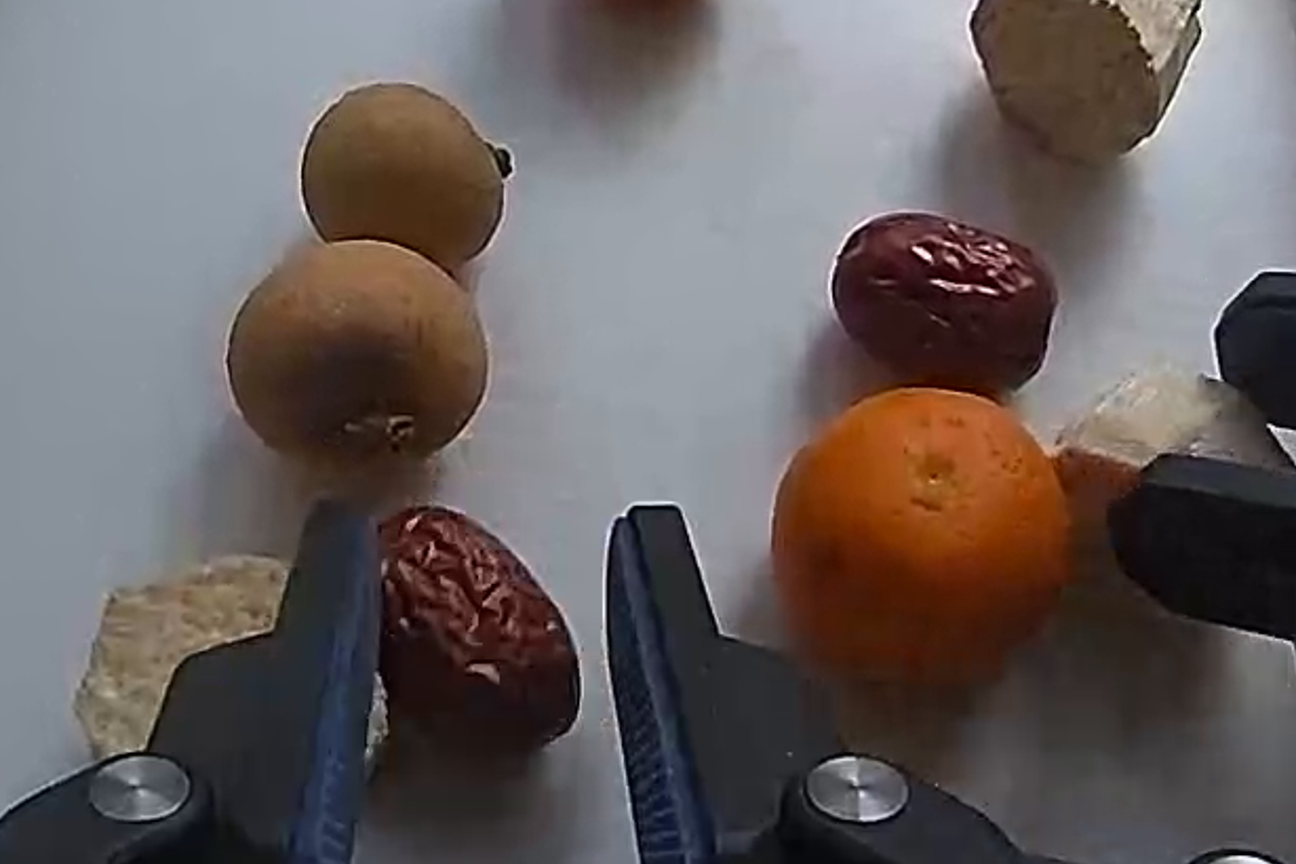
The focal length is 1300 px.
Q: If the camera turned away from the orange near (926,523) by mistake, from which edge of the view would the orange near (926,523) leave, left or right?
[A] left
[B] right
A: B
Q: Which way should the wrist camera pan, left or right, to bring the red date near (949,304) to the middle of the image?
[A] left
[B] right
A: B
Q: If one sentence says the red date is not left of centre and another says the red date is not right of centre, which sentence is correct, the first or the second?
[A] the second
[B] the first
A: B
Q: If someone at the camera is told to take the leftmost of the two, which do they pick, the brown fruit near (352,342) or the orange near (926,523)?
[A] the brown fruit
[B] the orange
A: A
Q: Would cropping away the left half of this picture keep the brown fruit near (352,342) in view?
[A] yes
[B] no
A: B
